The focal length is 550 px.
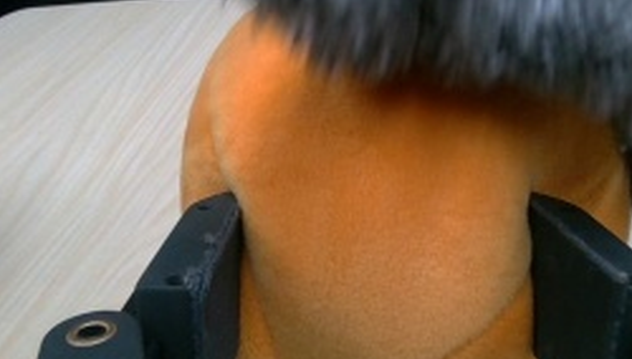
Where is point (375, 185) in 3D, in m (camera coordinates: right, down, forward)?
(0.009, 0.001, 0.082)

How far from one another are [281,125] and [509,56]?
0.116 feet

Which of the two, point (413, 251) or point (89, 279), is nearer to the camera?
point (413, 251)

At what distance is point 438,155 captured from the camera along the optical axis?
82 millimetres

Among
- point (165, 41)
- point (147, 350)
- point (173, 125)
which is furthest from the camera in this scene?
point (165, 41)

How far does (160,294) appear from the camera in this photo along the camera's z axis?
69 mm

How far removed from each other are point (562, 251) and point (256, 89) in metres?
0.054

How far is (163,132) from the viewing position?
33.8 centimetres

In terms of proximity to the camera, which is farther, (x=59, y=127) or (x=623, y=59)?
(x=59, y=127)

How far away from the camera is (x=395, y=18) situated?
0.241 feet

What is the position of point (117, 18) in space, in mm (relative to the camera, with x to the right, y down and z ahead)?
(-178, -144, 501)

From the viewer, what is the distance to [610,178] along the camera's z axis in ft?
0.302

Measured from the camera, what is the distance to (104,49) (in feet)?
1.486

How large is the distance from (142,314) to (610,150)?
0.078 m

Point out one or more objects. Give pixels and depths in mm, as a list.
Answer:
- rounded orange plush toy [390, 271]: 84 mm
- shaggy grey fur cover [582, 6]: 73 mm

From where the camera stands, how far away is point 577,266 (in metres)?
0.077

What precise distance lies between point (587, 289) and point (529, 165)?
22 mm

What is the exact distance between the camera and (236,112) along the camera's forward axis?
0.091 metres
